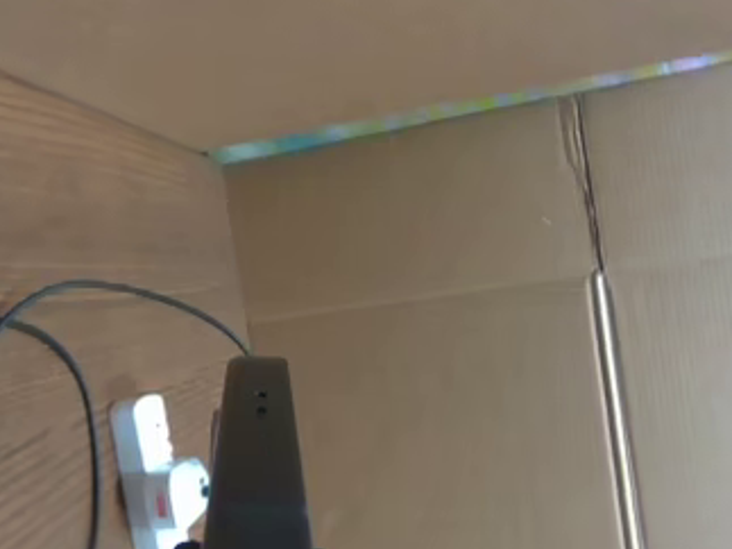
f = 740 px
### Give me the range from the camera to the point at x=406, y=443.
944 mm.

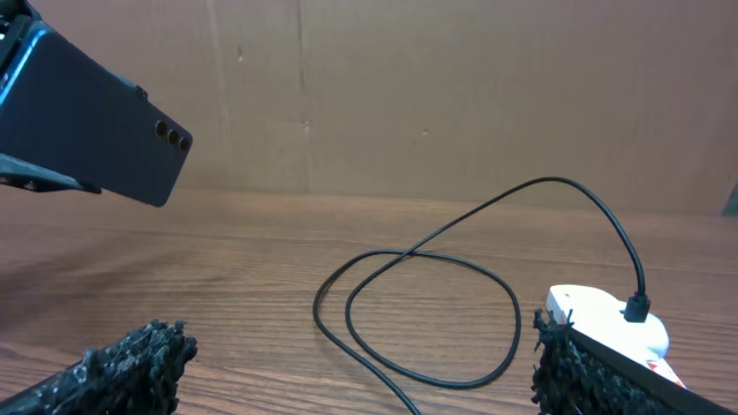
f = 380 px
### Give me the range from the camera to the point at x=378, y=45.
550 mm.

